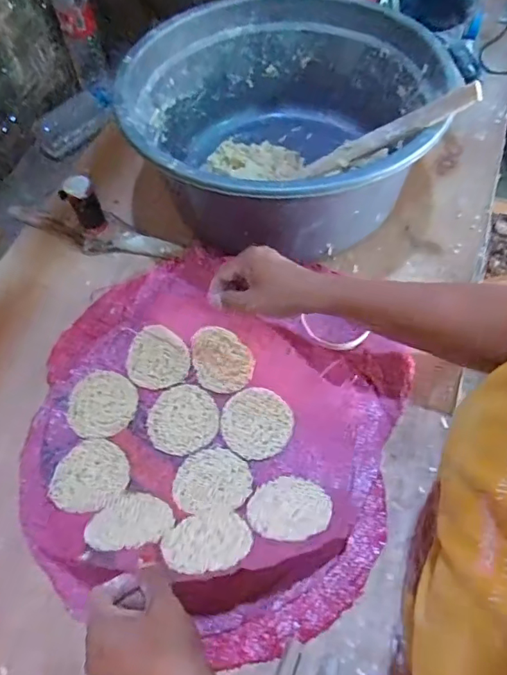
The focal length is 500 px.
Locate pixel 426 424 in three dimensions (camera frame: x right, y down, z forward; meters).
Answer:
(0.196, 0.099, 0.560)

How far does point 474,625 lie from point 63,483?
1.371ft

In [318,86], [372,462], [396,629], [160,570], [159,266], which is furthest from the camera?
[318,86]

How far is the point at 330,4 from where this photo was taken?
716 mm

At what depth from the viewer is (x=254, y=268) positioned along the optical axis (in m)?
0.501

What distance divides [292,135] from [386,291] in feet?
1.452

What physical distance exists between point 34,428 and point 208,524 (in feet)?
0.791

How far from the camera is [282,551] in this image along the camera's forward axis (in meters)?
0.440

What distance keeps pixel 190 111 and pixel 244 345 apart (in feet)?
1.456

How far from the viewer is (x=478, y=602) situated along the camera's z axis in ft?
0.888

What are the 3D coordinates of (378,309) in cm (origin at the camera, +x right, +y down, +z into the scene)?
(12.8, -2.8, 50.5)

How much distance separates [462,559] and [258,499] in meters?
0.237

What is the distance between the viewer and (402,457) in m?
0.543

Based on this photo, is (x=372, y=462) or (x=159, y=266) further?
(x=159, y=266)

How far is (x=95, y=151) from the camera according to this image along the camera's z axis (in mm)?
1010

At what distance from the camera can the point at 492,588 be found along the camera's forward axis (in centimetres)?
26.8

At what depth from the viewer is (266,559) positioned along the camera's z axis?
1.411 ft

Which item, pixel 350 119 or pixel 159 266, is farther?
pixel 350 119

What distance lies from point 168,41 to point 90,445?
22.11 inches

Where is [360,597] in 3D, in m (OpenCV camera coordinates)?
(0.103, 0.249, 0.475)

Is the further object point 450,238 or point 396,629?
point 450,238

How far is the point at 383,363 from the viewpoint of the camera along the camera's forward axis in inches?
23.42

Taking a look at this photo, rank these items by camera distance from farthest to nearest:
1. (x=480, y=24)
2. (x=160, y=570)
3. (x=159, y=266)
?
1. (x=480, y=24)
2. (x=159, y=266)
3. (x=160, y=570)
